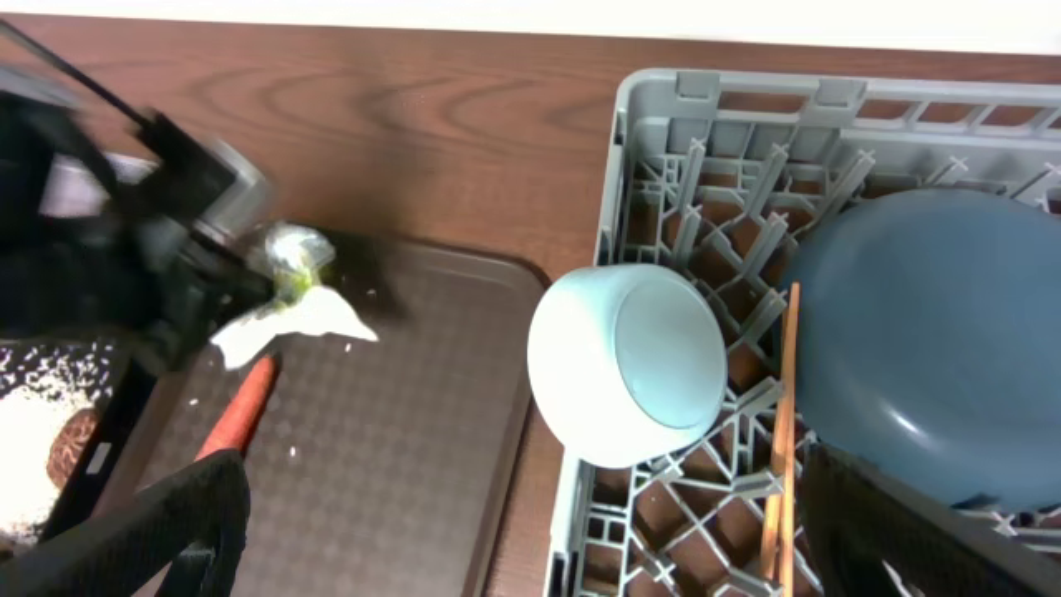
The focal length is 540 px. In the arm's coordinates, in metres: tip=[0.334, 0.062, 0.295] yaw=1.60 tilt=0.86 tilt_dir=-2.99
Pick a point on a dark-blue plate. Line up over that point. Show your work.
Dark-blue plate: at (945, 324)
Where the gripper would land: (581, 522)
Gap right in the picture ≈ 0.205 m
Gap up in the picture ≈ 0.099 m
Picture right, in the arm's axes = (cos(yaw), sin(yaw)) = (cos(1.60), sin(1.60)) = (-0.029, 1.000)
Picture up, in the arm's axes = (-sin(yaw), cos(yaw)) = (-1.000, -0.029)
Move = gap right × picture right + gap up × picture up = 0.205 × (-0.029, 1.000) + 0.099 × (-1.000, -0.029) = (-0.105, 0.202) m
Goal = tip + move = (0.334, 0.062) + (-0.105, 0.202) = (0.229, 0.264) m
Length of the move = √((-0.105)² + 0.202²) = 0.228 m
Lined up already (within 0.02 m)? 0.228 ≥ 0.02, so no
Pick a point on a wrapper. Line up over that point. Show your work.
Wrapper: at (299, 251)
Where the gripper would land: (581, 522)
Gap right in the picture ≈ -0.219 m
Gap up in the picture ≈ 0.200 m
Picture right, in the arm's axes = (cos(yaw), sin(yaw)) = (cos(1.60), sin(1.60)) = (-0.029, 1.000)
Picture up, in the arm's axes = (-sin(yaw), cos(yaw)) = (-1.000, -0.029)
Move = gap right × picture right + gap up × picture up = -0.219 × (-0.029, 1.000) + 0.200 × (-1.000, -0.029) = (-0.194, -0.225) m
Goal = tip + move = (0.334, 0.062) + (-0.194, -0.225) = (0.140, -0.163) m
Length of the move = √((-0.194)² + (-0.225)²) = 0.297 m
Lined up already (within 0.02 m)? 0.297 ≥ 0.02, so no
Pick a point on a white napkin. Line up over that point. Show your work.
White napkin: at (292, 325)
Where the gripper would land: (581, 522)
Gap right in the picture ≈ -0.230 m
Gap up in the picture ≈ 0.147 m
Picture right, in the arm's axes = (cos(yaw), sin(yaw)) = (cos(1.60), sin(1.60)) = (-0.029, 1.000)
Picture up, in the arm's axes = (-sin(yaw), cos(yaw)) = (-1.000, -0.029)
Move = gap right × picture right + gap up × picture up = -0.230 × (-0.029, 1.000) + 0.147 × (-1.000, -0.029) = (-0.140, -0.234) m
Goal = tip + move = (0.334, 0.062) + (-0.140, -0.234) = (0.194, -0.172) m
Length of the move = √((-0.140)² + (-0.234)²) = 0.273 m
Lined up already (within 0.02 m)? 0.273 ≥ 0.02, so no
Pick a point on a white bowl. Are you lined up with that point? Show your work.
White bowl: at (630, 359)
Where the gripper would land: (581, 522)
Gap right in the picture ≈ 0.030 m
Gap up in the picture ≈ 0.073 m
Picture right, in the arm's axes = (cos(yaw), sin(yaw)) = (cos(1.60), sin(1.60)) = (-0.029, 1.000)
Picture up, in the arm's axes = (-sin(yaw), cos(yaw)) = (-1.000, -0.029)
Move = gap right × picture right + gap up × picture up = 0.030 × (-0.029, 1.000) + 0.073 × (-1.000, -0.029) = (-0.074, 0.028) m
Goal = tip + move = (0.334, 0.062) + (-0.074, 0.028) = (0.260, 0.090) m
Length of the move = √((-0.074)² + 0.028²) = 0.079 m
Lined up (within 0.02 m)? 0.079 ≥ 0.02, so no
